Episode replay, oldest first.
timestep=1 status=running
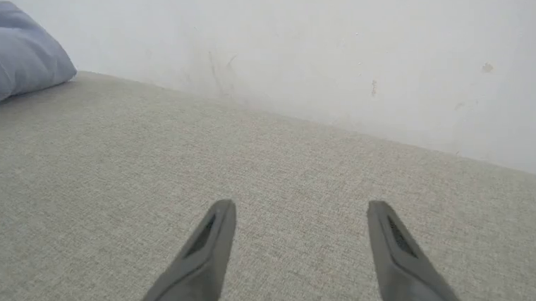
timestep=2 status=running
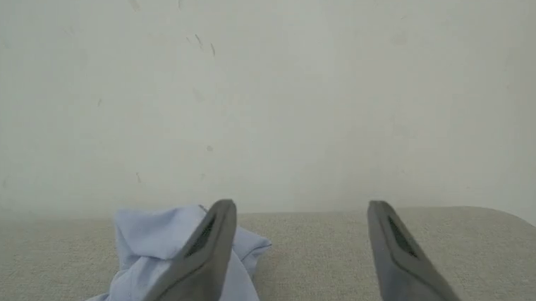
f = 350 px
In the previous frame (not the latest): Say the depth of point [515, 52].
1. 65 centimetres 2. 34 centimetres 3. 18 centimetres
2.
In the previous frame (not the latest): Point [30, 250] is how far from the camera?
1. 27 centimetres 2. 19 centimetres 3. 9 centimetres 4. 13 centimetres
2.
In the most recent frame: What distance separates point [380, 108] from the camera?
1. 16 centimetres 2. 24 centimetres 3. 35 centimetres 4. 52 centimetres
4.
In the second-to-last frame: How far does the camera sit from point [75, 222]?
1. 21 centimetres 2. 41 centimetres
1.
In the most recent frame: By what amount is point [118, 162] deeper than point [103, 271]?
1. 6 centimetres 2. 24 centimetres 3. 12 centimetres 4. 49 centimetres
2.
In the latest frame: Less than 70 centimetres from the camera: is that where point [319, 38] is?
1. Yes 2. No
1.
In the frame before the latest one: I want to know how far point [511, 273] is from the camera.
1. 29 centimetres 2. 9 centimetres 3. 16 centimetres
3.
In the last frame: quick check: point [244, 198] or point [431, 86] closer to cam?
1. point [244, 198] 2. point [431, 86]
2.
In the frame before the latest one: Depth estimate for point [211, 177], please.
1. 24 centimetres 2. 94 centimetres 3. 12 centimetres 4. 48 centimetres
1.
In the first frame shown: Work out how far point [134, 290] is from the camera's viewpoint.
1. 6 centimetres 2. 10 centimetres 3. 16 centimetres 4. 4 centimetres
3.
